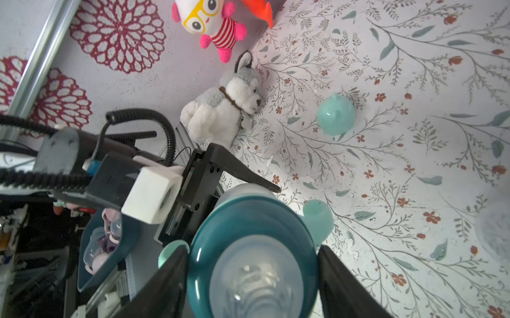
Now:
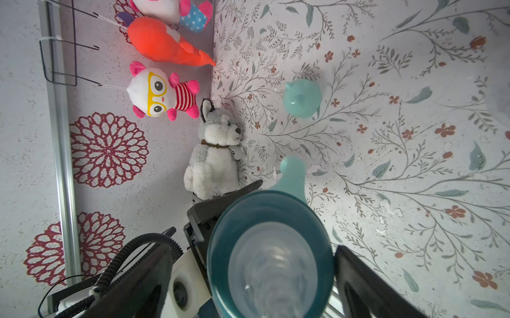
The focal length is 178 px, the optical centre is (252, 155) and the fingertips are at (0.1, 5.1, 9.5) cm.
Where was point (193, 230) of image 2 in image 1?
[201, 158]
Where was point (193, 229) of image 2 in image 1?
[202, 158]
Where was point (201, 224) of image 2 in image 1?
[211, 163]
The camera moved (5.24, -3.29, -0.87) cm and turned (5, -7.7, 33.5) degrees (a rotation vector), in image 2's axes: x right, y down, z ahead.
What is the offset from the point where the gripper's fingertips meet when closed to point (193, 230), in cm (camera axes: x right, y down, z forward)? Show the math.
Match in image 1: (201, 158)
Lens distortion: small
Corrected for the turn = (201, 158) rotated by (-5, 7.7, -33.5) degrees = (239, 193)
Disparity in x = 239 - 193 = 46 px
Pixels from centre = 239 - 252 = -13 px
Depth = (focal length * move right - pixels from centre * move ahead) / disparity = (178 * 5.24 - (-13) * (-0.87)) / 46 = (932.72 - 11.31) / 46 = 921.41 / 46 = 20.0 cm
Right of the camera ≈ -6.7 cm
Down from the camera ≈ 7.8 cm
Offset = (right, down, depth) - fingertips = (-6.7, 7.8, 20.0) - (0.1, 5.1, 9.5) = (-6.8, 2.7, 10.5) cm
Between the fingers? no
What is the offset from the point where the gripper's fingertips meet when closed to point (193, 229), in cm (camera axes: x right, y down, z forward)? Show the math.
Match in image 1: (202, 158)
Lens distortion: small
Corrected for the turn = (202, 158) rotated by (-5, 7.7, -33.5) degrees = (239, 193)
Disparity in x = 239 - 193 = 46 px
Pixels from centre = 239 - 252 = -13 px
Depth = (focal length * move right - pixels from centre * move ahead) / disparity = (178 * 5.24 - (-13) * (-0.87)) / 46 = (932.72 - 11.31) / 46 = 921.41 / 46 = 20.0 cm
Right of the camera ≈ -6.7 cm
Down from the camera ≈ 7.7 cm
Offset = (right, down, depth) - fingertips = (-6.7, 7.7, 20.0) - (0.1, 5.1, 9.5) = (-6.8, 2.6, 10.5) cm
Between the fingers? no
